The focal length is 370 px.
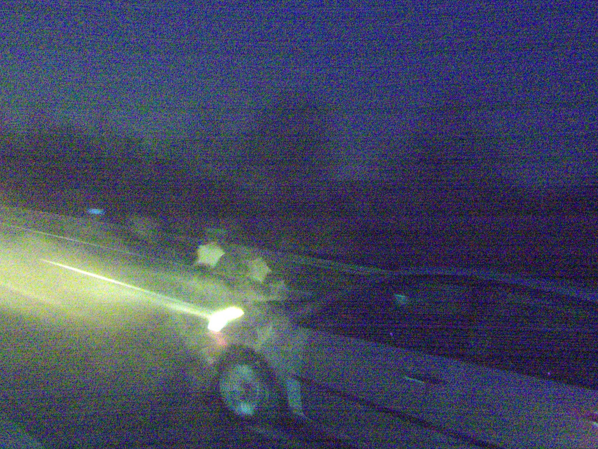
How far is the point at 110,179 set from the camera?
30.5 meters

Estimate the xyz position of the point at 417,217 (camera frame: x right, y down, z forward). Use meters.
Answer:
(6.07, -0.35, 18.79)

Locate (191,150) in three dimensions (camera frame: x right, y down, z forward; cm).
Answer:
(-776, -509, 2687)

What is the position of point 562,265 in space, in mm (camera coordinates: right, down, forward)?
(11171, 1658, 15479)

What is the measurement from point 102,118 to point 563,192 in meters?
34.9

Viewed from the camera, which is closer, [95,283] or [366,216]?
[95,283]

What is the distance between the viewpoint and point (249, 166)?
22.5 m

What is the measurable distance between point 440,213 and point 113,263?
48.3ft

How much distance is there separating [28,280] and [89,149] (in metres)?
29.5

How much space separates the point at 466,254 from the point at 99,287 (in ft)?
57.4

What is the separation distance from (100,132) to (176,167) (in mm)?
9828

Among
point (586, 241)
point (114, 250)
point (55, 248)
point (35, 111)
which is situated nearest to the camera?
point (55, 248)

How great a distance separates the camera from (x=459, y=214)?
18.0m

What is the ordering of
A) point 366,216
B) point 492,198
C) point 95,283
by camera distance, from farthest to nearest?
point 366,216 > point 492,198 > point 95,283

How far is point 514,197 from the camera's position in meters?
17.4

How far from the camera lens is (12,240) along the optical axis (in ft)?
43.9

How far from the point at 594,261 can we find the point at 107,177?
3264cm

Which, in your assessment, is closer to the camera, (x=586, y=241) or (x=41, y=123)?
(x=586, y=241)

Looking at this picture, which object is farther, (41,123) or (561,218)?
(41,123)

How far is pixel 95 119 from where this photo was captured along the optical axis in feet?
109

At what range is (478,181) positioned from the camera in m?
19.8

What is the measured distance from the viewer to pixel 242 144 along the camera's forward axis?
2510 centimetres

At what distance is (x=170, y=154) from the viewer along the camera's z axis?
27720 mm
